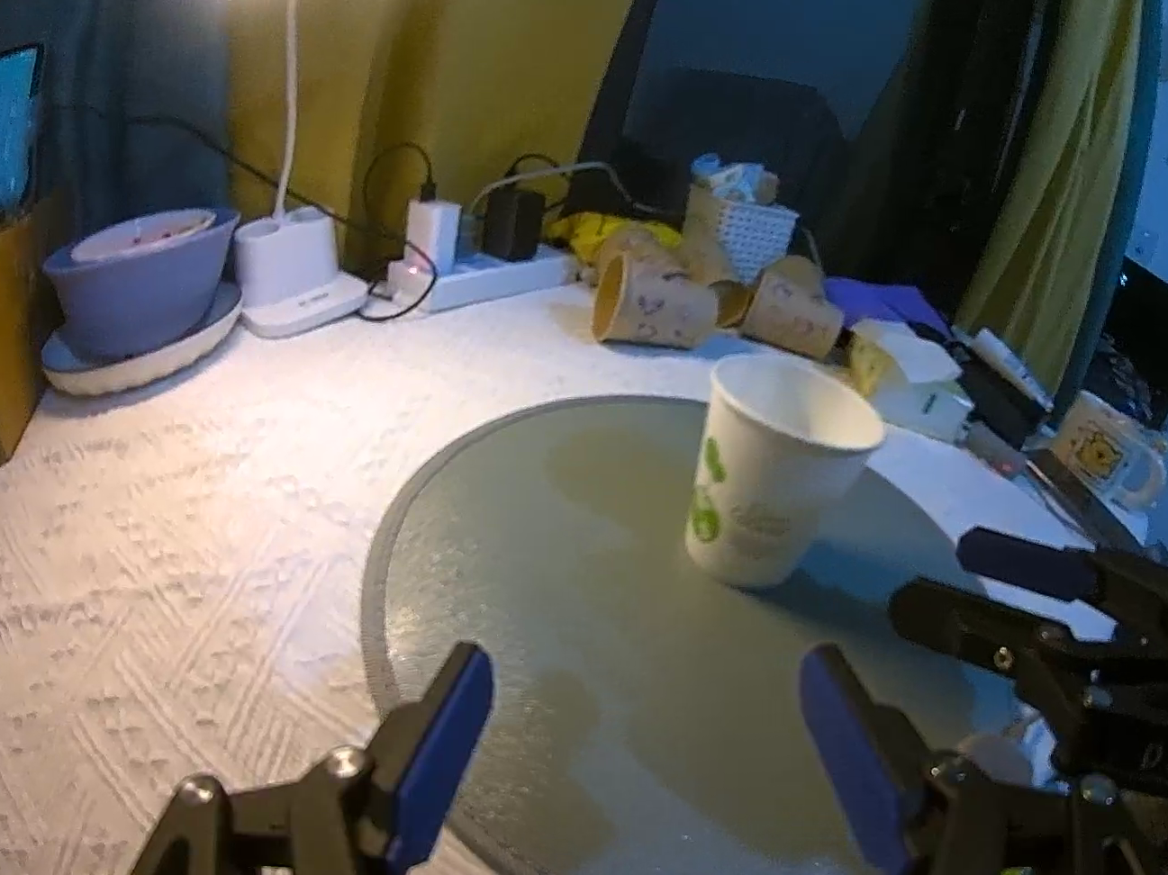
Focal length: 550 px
1. I'm about to grab the white cup at <788, 438>. How wide is it?
Approximately 2.2 inches
